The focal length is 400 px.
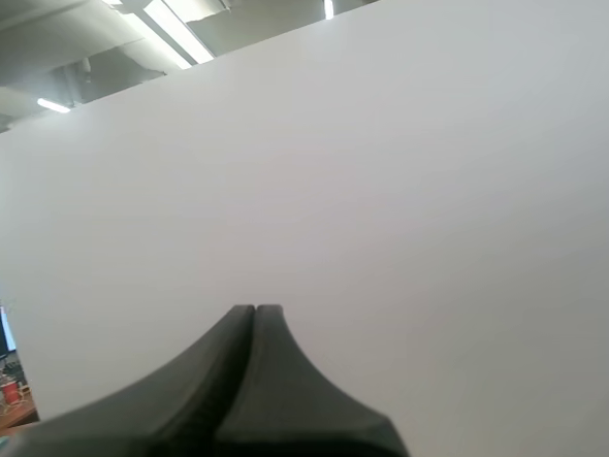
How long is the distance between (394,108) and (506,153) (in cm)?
13.4

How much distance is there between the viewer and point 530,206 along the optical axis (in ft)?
1.466

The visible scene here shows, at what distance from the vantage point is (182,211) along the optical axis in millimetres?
508

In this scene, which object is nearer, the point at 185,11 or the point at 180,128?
the point at 180,128

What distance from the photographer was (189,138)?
50.3cm

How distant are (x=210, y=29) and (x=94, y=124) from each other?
340.7cm

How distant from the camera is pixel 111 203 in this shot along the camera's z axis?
530 millimetres

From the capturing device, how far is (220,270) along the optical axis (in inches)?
19.57

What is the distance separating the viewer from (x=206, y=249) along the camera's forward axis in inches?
19.75

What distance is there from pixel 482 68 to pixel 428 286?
0.829ft

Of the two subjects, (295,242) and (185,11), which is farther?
(185,11)

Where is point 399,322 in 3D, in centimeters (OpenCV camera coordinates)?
(11.2, 11.1, 47.3)

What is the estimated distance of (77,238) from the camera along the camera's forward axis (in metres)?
0.540

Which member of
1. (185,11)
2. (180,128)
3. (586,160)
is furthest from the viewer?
(185,11)

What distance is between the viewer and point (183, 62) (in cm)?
270.1

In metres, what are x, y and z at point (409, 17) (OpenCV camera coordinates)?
(0.119, -0.242, 0.456)

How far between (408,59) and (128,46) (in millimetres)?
3163

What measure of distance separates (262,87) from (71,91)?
3549 millimetres

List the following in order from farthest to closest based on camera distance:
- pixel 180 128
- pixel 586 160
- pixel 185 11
pixel 185 11 → pixel 180 128 → pixel 586 160

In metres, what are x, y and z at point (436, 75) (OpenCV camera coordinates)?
(0.149, -0.173, 0.453)

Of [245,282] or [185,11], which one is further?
[185,11]

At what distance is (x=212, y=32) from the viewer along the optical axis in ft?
11.452

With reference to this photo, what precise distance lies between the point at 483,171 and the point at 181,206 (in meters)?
0.364
